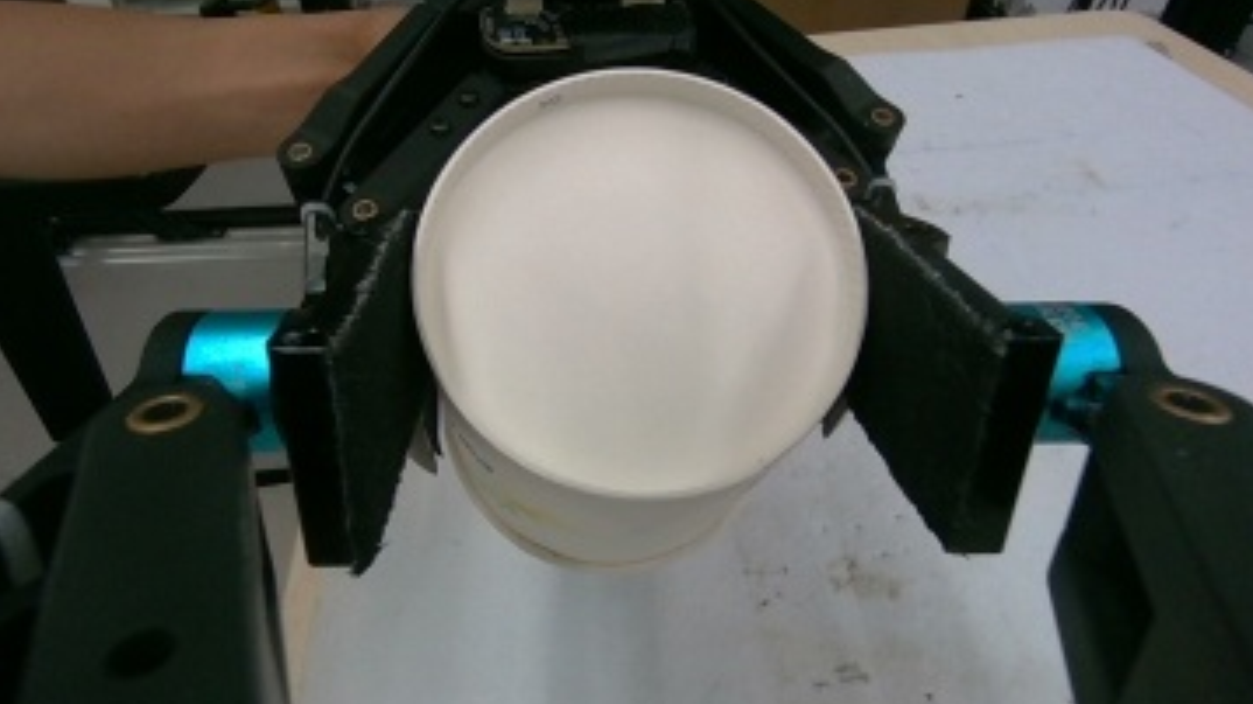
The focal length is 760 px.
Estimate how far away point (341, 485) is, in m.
0.076
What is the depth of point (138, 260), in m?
1.614
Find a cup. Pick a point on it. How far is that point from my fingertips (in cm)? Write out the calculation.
Where the fingertips would meet: at (629, 351), depth ≈ 11.2 cm
Cup: at (635, 292), depth ≈ 9.6 cm
Forward = object depth − fingertip depth = 9.6 − 11.2 = -1.6 cm
Right of the fingertips ≈ -0.1 cm
Down from the fingertips ≈ -0.8 cm
Total distance = √(forward² + right² + down²) = √((-1.6)² + (-0.1)² + (-0.8)²) = 1.8 cm
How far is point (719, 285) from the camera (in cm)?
9.6
